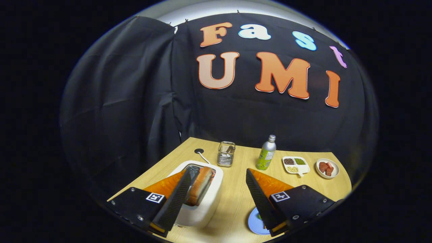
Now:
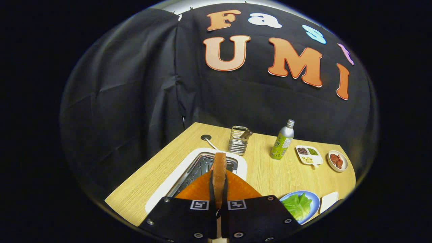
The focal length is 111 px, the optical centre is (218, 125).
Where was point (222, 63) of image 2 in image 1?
[213, 81]
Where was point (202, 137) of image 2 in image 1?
[196, 151]
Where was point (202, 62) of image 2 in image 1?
[196, 79]
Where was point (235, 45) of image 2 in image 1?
[225, 63]
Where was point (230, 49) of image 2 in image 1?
[220, 67]
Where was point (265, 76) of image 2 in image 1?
[253, 92]
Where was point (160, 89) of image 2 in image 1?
[158, 105]
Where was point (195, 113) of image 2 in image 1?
[190, 128]
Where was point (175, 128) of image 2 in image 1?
[172, 141]
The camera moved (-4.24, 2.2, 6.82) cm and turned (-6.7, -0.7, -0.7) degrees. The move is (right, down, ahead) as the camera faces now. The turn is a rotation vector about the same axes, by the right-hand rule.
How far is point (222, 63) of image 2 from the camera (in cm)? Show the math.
Match in image 1: (213, 81)
Lens distortion: too large to triangulate
Estimated depth ≈ 60.1 cm
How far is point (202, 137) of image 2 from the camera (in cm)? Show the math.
Match in image 1: (196, 151)
Lens distortion: small
With the camera's turn undone = (196, 151) rotated by (6.7, 0.7, 0.7) degrees = (198, 137)
Parallax in x = 198 - 202 = -4 px, too small to triangulate
Estimated depth ≈ 53.9 cm
